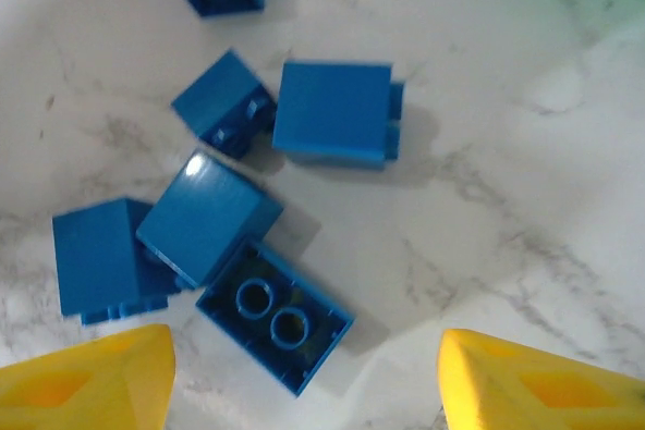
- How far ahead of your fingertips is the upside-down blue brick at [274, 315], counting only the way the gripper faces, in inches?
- The along-axis distance from the fingertips to the upside-down blue brick at [274, 315] works out to 2.0 inches.
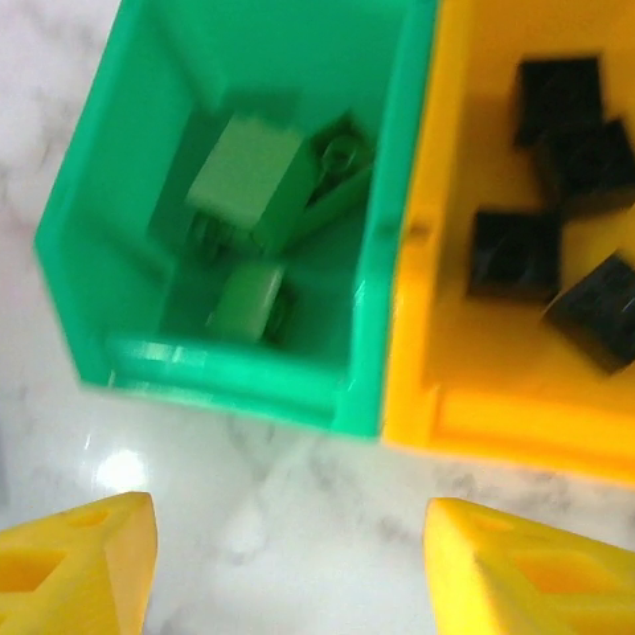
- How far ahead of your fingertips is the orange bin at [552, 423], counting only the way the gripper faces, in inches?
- The along-axis distance from the fingertips to the orange bin at [552, 423] works out to 2.4 inches.
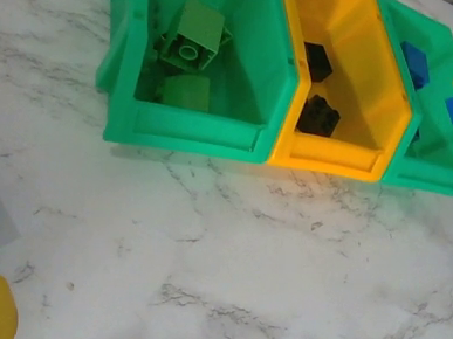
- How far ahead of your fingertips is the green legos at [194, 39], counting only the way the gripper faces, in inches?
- The along-axis distance from the fingertips to the green legos at [194, 39] works out to 9.6 inches.
